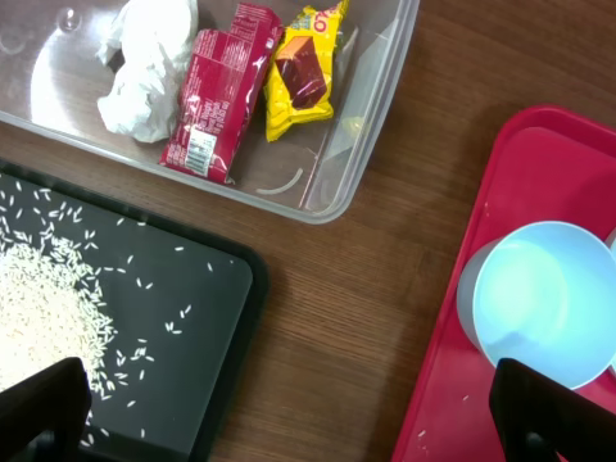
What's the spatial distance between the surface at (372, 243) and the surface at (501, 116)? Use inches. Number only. 6.0
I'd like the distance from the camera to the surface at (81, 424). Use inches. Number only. 3.6
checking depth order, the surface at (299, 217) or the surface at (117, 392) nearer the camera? surface at (299, 217)
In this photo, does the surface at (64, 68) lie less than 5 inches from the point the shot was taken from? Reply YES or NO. NO
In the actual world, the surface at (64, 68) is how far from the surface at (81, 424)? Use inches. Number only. 11.2
